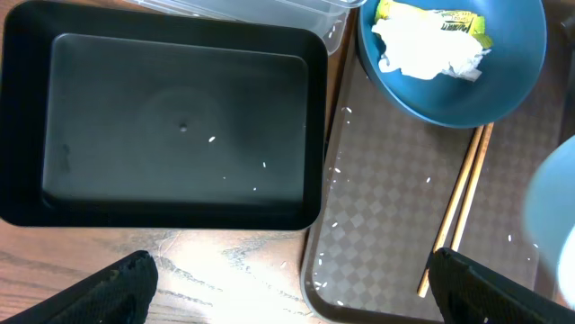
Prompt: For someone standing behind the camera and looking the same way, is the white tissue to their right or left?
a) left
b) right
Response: b) right

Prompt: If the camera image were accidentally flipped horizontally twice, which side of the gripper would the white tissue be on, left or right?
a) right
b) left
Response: a) right

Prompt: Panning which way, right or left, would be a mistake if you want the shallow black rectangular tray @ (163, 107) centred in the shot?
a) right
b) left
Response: a) right

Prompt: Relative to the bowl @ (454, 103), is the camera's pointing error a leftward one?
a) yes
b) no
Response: a) yes

